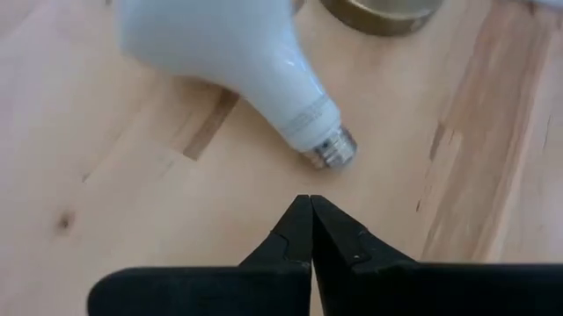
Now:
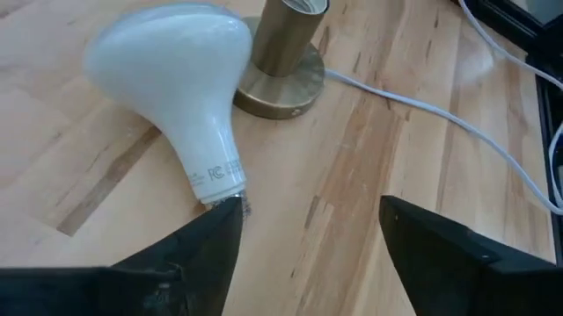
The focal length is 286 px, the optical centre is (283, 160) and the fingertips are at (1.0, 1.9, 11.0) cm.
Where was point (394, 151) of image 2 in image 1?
[540, 68]
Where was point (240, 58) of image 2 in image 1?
out of view
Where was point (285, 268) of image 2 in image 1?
[410, 202]
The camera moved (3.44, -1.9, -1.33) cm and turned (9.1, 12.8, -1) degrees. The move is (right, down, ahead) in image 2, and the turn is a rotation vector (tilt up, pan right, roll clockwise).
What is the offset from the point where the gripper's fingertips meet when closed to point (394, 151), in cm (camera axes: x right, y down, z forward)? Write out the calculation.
In image 1: (540, 68)
Lens distortion: small
Corrected for the turn = (540, 68) rotated by (-9.1, -12.8, 1) degrees = (438, 129)
Parallax in x = 438 - 394 = 44 px
Pixels from centre = 438 - 283 = 155 px
Depth = (focal length * move right - pixels from centre * move ahead) / parallax = (286 * 3.44 - 155 * (-1.33)) / 44 = (983.84 - (-206.15)) / 44 = 1189.99 / 44 = 27.0 cm
Right of the camera = (x - centre x) * depth / focal length = (394 - 283) * 27.0 / 286 = 10.5 cm
Down from the camera = (y - centre y) * depth / focal length = (151 - 160) * 27.0 / 286 = -0.8 cm
Offset = (right, down, depth) - fingertips = (10.5, -0.8, 27.0) - (1.0, 1.9, 11.0) = (9.5, -2.7, 16.0) cm
Between the fingers? no
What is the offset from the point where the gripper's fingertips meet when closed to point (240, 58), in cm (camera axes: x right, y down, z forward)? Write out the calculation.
In image 1: out of view, so can't triangulate
Depth by eye: about 15.8 cm
Right of the camera = (x - centre x) * depth / focal length = (240 - 283) * 15.8 / 286 = -2.4 cm
Down from the camera = (y - centre y) * depth / focal length = (58 - 160) * 15.8 / 286 = -5.6 cm
Offset = (right, down, depth) - fingertips = (-2.4, -5.6, 15.8) - (1.0, 1.9, 11.0) = (-3.4, -7.5, 4.8) cm
Between the fingers? no
